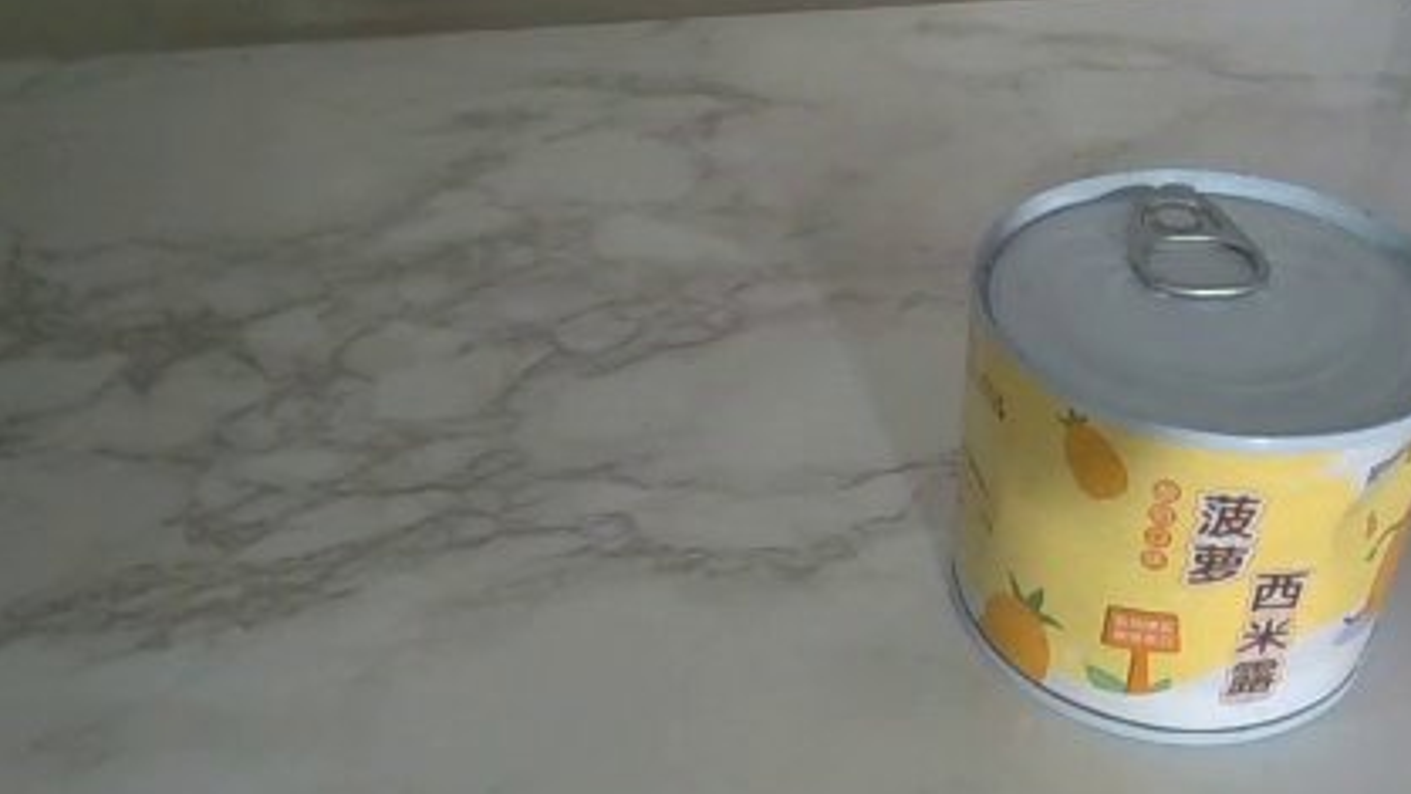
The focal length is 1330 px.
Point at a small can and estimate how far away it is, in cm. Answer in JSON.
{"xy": [1210, 464], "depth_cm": 17.8}
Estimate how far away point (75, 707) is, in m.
0.224
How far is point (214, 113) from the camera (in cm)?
40.3
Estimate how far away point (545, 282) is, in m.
0.323
